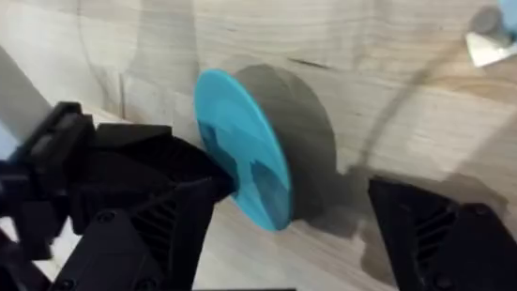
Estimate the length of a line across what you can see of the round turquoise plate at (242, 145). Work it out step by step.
Physical span ≈ 11.3 cm
Edges: (201, 73), (287, 224)
Apparent span = √((287 - 201)² + (224 - 73)²) = 174 px
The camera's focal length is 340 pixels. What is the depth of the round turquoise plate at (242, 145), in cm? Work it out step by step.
Distance from the camera = focal length × physical span / apparent span = 340 × 11.3 / 174 = 22.1 cm
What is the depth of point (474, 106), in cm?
16.8
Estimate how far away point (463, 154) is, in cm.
17.5
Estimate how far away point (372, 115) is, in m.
0.198
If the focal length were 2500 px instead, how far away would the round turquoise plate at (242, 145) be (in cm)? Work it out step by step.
Distance from the camera = focal length × physical span / apparent span = 2500 × 11.3 / 174 = 162.4 cm
